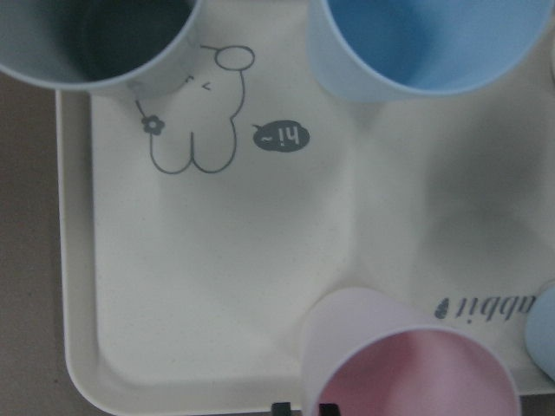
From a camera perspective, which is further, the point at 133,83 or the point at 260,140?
the point at 260,140

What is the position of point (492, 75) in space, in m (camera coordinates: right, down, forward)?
(0.066, -0.041, 0.124)

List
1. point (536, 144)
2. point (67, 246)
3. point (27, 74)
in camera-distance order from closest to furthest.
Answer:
point (27, 74) < point (67, 246) < point (536, 144)

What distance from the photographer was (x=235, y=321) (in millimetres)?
211

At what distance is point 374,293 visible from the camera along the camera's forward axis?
7.96 inches

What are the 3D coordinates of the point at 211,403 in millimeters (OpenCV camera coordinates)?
(-35, 102, 213)

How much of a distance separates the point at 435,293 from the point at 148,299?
0.153 meters

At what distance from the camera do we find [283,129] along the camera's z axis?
0.203 meters

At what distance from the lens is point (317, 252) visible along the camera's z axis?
212 mm

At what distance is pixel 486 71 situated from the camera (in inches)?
5.21

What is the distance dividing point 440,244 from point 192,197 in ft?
0.442

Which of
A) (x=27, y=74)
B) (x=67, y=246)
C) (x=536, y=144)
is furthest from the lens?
(x=536, y=144)

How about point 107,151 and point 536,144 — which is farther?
point 536,144

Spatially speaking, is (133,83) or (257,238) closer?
(133,83)

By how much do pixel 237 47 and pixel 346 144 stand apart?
0.237 feet

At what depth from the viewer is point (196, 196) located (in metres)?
0.202

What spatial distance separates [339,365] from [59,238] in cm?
14.6

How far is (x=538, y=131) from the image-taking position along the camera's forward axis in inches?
8.54

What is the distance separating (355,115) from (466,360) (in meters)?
0.126

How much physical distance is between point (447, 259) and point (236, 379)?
0.131m

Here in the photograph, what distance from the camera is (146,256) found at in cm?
20.2

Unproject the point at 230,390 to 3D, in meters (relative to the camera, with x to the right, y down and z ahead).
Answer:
(-0.025, 0.096, 0.214)

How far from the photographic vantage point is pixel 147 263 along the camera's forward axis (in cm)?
20.3
